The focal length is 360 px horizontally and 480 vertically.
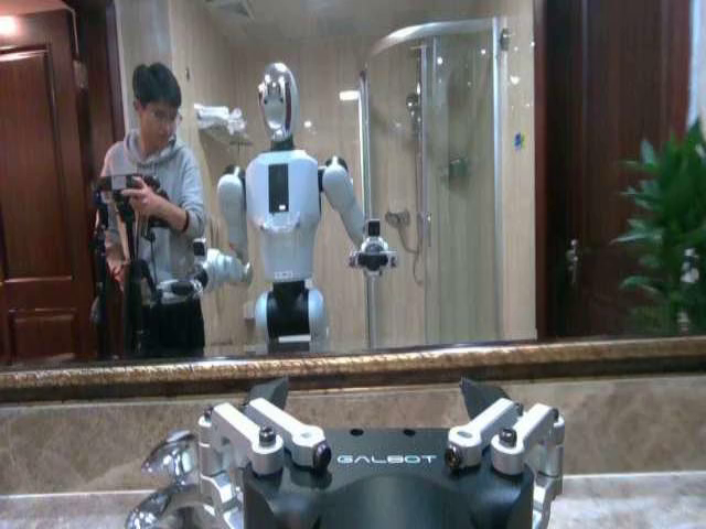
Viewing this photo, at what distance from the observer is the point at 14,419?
519 millimetres

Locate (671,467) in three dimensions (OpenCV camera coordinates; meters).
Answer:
(0.385, 0.182, 0.436)

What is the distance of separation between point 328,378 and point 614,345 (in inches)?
14.41

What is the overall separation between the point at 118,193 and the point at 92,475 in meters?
0.94

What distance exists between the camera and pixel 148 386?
502 millimetres

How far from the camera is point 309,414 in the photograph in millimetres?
479

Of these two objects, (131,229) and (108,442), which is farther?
(131,229)

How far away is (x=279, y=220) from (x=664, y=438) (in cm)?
103.8

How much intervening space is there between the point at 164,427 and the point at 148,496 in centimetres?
7.5

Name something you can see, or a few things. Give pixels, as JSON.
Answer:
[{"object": "mirror", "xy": [441, 166]}]

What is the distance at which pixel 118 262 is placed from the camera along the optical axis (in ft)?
4.35

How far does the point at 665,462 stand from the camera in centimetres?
43.6

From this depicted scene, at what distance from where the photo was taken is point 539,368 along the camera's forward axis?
45.0 cm

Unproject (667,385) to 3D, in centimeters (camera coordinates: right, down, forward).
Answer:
(38.0, 10.5, 43.3)

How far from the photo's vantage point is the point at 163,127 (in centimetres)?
132.9

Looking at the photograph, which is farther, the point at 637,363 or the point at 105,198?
the point at 105,198

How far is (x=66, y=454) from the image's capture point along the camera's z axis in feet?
1.69

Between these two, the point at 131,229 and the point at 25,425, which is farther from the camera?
the point at 131,229
